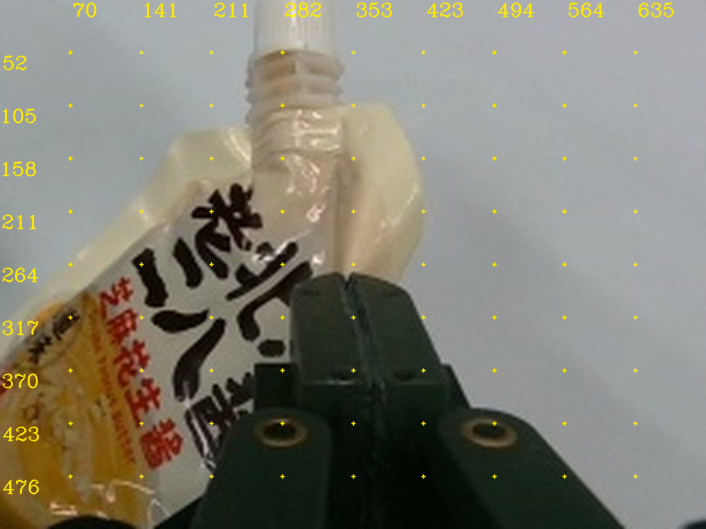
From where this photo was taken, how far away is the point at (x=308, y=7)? About 4.6 inches
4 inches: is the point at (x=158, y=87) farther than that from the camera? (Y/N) Y
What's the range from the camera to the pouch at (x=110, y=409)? About 4.1 inches
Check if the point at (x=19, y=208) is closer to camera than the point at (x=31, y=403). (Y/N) N
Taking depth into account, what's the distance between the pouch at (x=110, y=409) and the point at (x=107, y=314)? About 0.9 inches
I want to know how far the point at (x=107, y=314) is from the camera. About 4.8 inches
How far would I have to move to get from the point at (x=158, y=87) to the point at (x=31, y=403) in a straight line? About 6.5 inches
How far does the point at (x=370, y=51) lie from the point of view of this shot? About 10.3 inches
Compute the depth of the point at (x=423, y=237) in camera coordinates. About 8.5 inches
